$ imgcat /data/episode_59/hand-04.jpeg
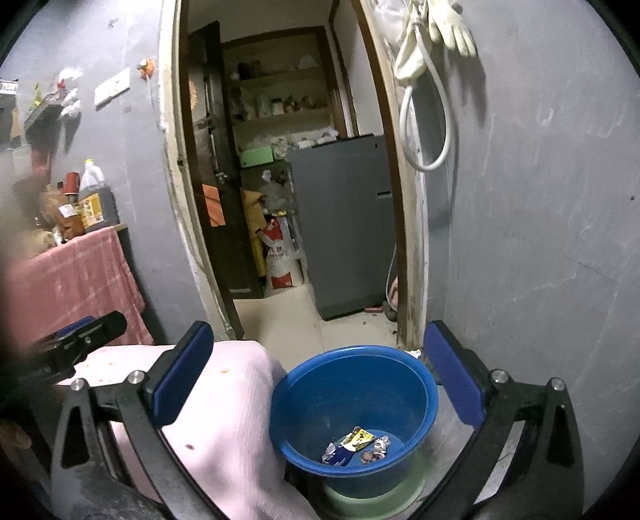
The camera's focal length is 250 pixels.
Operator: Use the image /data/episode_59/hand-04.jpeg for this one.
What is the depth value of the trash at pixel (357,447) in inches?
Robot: About 17.5 inches
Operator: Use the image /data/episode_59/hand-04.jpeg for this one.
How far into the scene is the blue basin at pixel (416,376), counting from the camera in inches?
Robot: About 13.9 inches
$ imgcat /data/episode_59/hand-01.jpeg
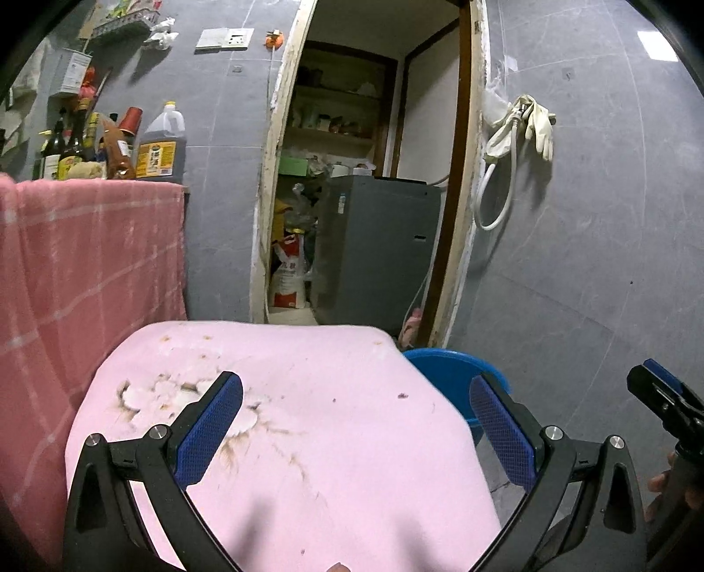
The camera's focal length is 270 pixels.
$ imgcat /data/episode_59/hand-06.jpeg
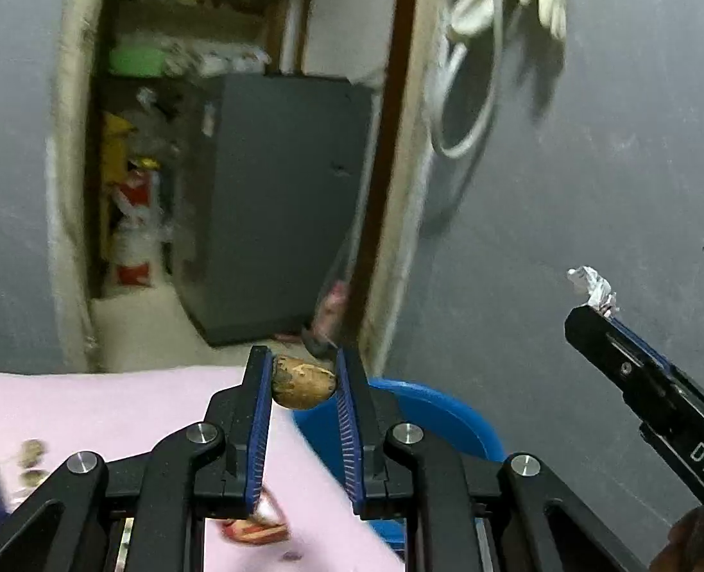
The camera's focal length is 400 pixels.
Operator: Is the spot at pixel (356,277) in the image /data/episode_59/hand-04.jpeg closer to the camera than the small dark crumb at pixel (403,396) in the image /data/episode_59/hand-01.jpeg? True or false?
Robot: False
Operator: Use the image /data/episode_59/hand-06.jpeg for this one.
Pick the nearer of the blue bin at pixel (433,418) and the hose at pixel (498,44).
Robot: The blue bin
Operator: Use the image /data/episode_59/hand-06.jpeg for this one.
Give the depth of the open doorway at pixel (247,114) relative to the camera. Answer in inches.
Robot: About 37.4 inches
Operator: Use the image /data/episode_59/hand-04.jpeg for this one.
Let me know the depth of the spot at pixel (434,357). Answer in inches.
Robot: About 3.7 inches
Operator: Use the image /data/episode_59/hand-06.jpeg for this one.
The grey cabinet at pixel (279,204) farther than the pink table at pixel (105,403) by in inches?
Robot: About 33.0 inches
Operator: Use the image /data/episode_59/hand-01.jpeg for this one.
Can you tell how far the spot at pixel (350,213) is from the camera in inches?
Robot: About 45.3 inches
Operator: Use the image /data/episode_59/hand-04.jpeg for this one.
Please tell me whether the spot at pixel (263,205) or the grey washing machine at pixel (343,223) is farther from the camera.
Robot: The spot at pixel (263,205)
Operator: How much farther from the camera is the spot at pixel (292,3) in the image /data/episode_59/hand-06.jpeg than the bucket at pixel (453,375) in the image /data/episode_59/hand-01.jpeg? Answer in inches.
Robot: 36.5 inches
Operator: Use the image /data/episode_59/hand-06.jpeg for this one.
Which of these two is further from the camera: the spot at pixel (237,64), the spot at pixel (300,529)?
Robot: The spot at pixel (237,64)
